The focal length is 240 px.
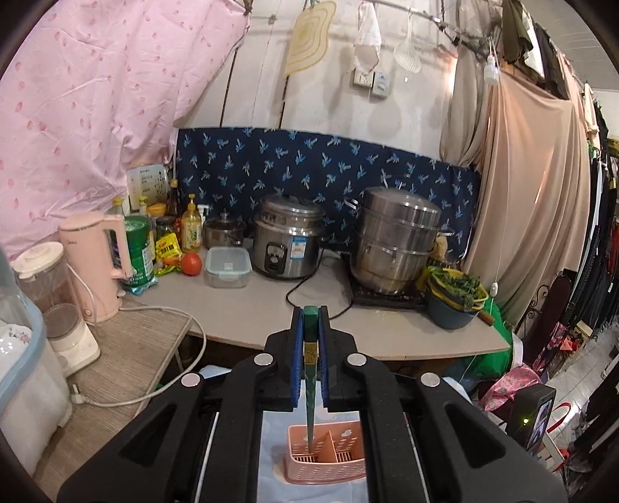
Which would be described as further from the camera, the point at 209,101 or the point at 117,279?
the point at 209,101

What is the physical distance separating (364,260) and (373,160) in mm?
455

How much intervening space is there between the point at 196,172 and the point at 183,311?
67.6 centimetres

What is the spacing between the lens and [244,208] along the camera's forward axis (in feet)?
3.409

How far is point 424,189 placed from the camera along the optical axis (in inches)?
38.71

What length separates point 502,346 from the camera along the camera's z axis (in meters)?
0.602

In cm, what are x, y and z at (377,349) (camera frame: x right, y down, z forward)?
(17.7, 26.0, 57.1)

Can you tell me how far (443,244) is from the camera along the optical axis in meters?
0.822

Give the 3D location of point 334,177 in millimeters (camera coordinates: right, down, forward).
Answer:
(100, -306, 959)

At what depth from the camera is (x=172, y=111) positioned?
27.66 inches

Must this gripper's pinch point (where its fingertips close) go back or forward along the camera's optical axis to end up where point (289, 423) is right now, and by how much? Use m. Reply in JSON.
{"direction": "forward", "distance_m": 0.246}

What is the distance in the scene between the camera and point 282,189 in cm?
98.6

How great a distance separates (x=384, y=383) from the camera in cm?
6.3

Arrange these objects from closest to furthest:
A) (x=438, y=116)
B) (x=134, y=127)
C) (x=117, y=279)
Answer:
(x=117, y=279) < (x=134, y=127) < (x=438, y=116)

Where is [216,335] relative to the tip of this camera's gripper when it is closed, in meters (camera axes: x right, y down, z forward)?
(-0.229, 0.170, 0.392)

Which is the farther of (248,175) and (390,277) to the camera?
(248,175)

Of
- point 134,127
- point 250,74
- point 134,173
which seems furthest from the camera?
point 250,74

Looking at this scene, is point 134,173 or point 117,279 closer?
point 117,279

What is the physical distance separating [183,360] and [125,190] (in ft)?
2.144

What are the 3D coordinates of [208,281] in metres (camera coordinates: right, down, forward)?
(-0.334, 0.100, 0.727)

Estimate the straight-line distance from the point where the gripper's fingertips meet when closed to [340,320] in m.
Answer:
0.570

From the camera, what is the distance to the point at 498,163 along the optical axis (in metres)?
0.780

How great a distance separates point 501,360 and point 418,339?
1.865ft

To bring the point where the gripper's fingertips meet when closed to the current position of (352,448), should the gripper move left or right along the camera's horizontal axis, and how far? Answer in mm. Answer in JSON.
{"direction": "right", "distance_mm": 74}

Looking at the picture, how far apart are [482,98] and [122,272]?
1.540m

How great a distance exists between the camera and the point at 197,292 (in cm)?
66.2

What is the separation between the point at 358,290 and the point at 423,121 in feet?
2.947
